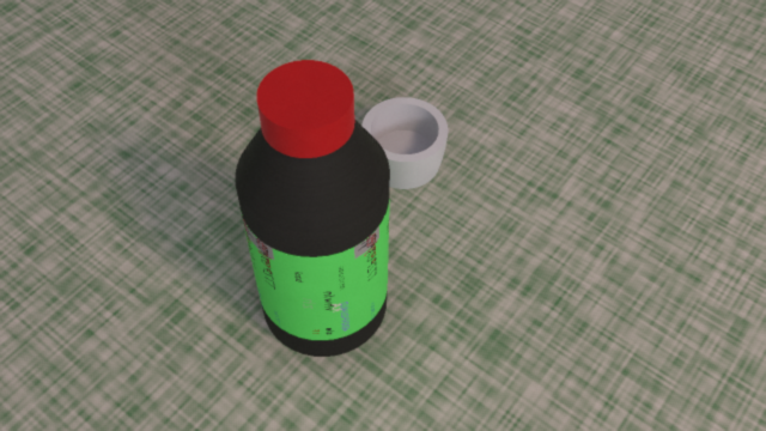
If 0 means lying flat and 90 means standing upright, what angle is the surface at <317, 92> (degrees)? 0°
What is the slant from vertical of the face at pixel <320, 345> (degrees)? 0°
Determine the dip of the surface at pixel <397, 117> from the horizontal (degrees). 85°
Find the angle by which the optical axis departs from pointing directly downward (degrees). 36°
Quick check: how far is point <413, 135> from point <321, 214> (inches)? 6 inches
